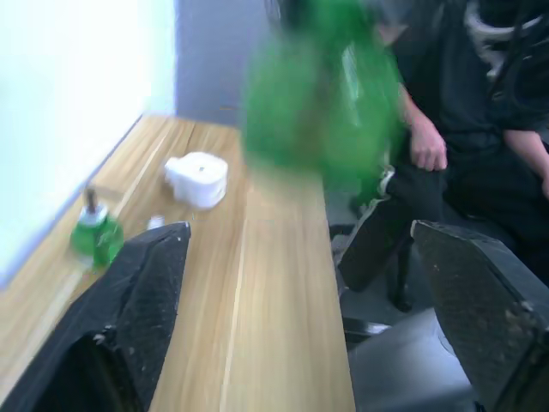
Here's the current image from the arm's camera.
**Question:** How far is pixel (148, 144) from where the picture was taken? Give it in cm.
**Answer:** 49.4 centimeters.

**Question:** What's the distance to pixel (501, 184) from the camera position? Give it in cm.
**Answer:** 88.3 centimeters or so.

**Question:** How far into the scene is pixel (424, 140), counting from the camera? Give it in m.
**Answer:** 0.823 meters.

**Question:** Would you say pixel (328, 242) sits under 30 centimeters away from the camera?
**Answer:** no

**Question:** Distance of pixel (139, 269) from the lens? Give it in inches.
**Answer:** Roughly 2.7 inches.

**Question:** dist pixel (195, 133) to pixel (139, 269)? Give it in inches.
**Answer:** Estimated: 19.8 inches.

